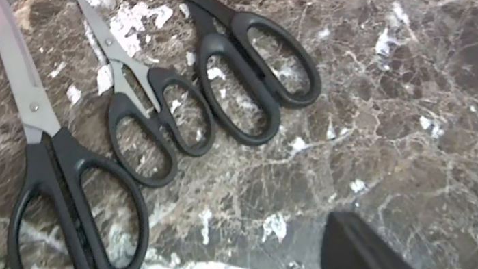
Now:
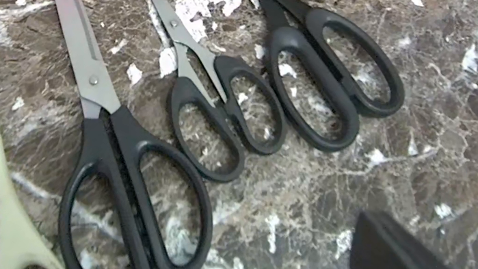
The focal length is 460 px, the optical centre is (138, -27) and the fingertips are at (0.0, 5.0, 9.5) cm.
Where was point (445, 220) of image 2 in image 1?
[359, 193]
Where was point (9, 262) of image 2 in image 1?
out of view
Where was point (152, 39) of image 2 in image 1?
[89, 58]
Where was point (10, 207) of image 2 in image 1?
out of view
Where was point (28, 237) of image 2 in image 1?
out of view
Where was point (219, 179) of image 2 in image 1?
[155, 185]
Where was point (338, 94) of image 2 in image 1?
[261, 91]
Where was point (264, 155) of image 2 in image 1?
[197, 156]
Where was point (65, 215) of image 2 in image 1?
[13, 236]
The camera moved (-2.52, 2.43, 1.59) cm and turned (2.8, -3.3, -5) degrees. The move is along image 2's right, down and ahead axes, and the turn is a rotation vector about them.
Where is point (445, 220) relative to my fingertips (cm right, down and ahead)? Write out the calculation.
In image 1: (359, 193)
Lens distortion: small
Corrected for the turn = (359, 193) rotated by (-2.8, 3.3, 5) degrees = (377, 249)
Shift in x = 377 − 445 = -68 px
Pixels from centre = 377 − 138 = 239 px
Depth = (focal length × move right − pixels from centre × move ahead) ÷ shift = (460 × (-2.52) − 239 × 1.59) ÷ (-68) = (-1159.2 − 380.01) ÷ (-68) = -1539.21 ÷ (-68) = 22.6 cm
Right of the camera ≈ 15.2 cm
Down from the camera ≈ 11.4 cm
From the fingertips = (right, down, depth) − fingertips = (15.2, 11.4, 22.6) − (0.0, 5.0, 9.5) = (15.2, 6.4, 13.1) cm
If I closed now, would that point be between the fingertips? no
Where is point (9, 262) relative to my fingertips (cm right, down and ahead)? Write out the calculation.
In image 1: out of view, so can't triangulate
Depth ≈ 18.2 cm
Right of the camera ≈ -5.1 cm
Down from the camera ≈ 10.7 cm
From the fingertips = (right, down, depth) − fingertips = (-5.1, 10.7, 18.2) − (0.0, 5.0, 9.5) = (-5.1, 5.7, 8.7) cm
If I closed now, would that point be between the fingertips? no
